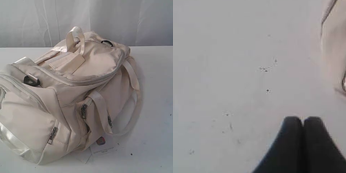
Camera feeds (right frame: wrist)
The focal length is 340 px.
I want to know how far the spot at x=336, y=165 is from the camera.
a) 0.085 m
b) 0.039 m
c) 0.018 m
a) 0.085 m
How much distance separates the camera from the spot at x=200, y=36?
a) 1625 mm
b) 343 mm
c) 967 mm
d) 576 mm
b) 343 mm
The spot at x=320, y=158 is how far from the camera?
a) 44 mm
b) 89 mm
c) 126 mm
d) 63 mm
b) 89 mm
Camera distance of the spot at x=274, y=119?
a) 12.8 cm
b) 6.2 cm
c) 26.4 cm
c) 26.4 cm
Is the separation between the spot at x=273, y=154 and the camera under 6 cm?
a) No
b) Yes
a) No
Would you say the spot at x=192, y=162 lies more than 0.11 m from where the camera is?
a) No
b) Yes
b) Yes
